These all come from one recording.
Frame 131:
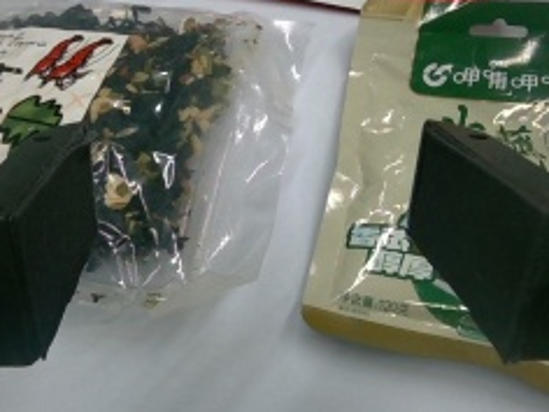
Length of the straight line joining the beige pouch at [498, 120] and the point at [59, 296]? ~22.0 cm
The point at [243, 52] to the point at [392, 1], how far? ~8.6 cm
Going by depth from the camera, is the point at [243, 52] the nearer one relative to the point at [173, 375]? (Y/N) N
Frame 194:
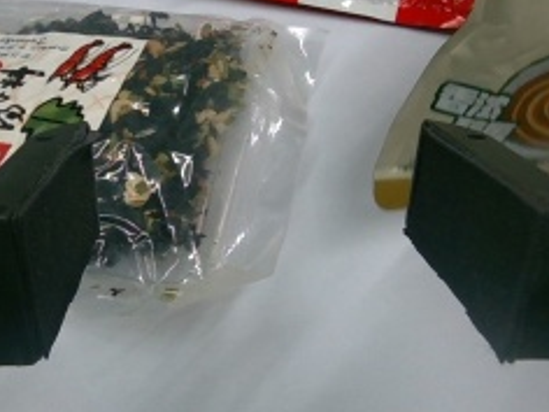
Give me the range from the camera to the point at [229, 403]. ~17.0 cm
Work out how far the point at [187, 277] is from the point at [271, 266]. ~3.7 cm
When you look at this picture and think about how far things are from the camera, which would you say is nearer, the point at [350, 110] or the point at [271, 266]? the point at [271, 266]
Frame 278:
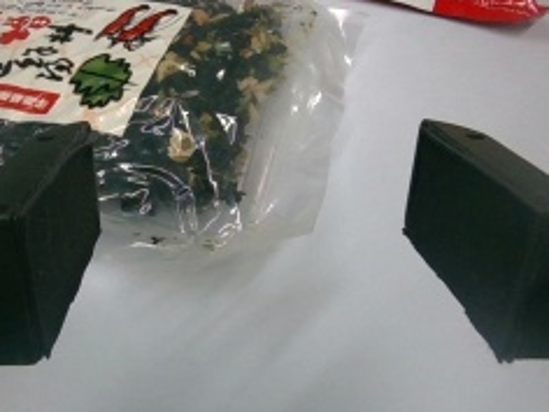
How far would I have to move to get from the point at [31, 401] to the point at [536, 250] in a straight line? ~15.0 cm
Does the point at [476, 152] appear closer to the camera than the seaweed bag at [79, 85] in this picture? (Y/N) Y
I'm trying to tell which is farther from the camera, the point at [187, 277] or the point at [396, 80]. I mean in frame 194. the point at [396, 80]
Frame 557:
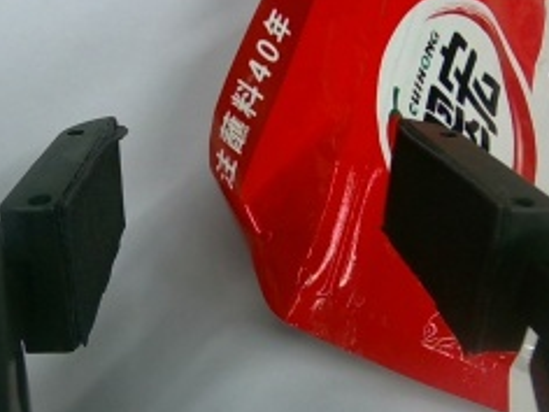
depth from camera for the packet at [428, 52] ~15.3 cm
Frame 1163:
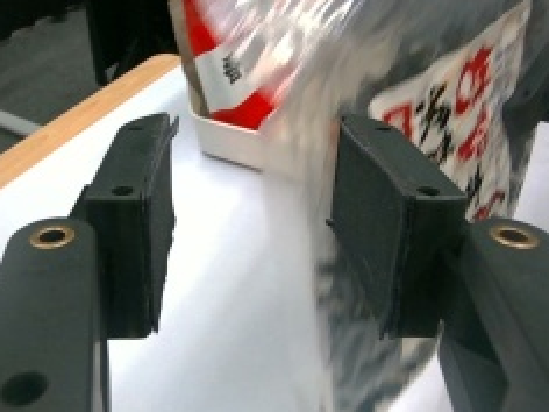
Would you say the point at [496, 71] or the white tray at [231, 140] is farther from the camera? the white tray at [231, 140]
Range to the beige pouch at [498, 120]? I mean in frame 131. ~24.4 cm
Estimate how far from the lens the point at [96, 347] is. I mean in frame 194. ~17.6 cm
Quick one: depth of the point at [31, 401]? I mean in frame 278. ~15.7 cm
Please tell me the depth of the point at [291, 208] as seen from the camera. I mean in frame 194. ~21.7 cm
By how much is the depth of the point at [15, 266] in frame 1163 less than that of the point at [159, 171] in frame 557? 6.1 cm
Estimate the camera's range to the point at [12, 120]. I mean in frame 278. ~19.1 cm
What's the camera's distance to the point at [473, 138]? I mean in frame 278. ~10.1 cm
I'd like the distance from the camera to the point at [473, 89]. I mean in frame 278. ~26.9 cm
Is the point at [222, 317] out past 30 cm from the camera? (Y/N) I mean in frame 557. N
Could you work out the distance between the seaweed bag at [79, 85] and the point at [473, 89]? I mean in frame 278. ~19.6 cm
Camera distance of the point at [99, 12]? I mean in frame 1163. ~143.8 cm
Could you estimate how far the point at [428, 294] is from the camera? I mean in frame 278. ~19.7 cm
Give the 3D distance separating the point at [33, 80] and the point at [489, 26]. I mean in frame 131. ~22.0 cm
